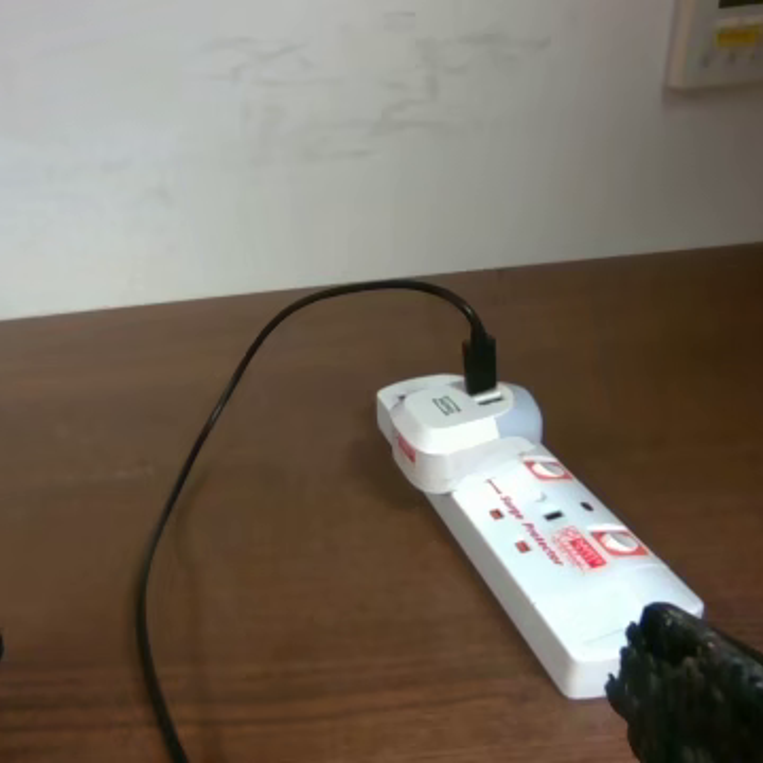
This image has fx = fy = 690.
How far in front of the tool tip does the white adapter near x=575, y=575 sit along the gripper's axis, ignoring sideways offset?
Along the gripper's pointing direction, the white adapter near x=575, y=575 lies ahead of the fingertips by 15.0 centimetres.

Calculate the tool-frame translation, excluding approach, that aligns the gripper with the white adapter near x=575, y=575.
The in-plane displacement from the gripper axis to the white adapter near x=575, y=575 amounts to 10.8 centimetres to the right and 11.7 centimetres down.

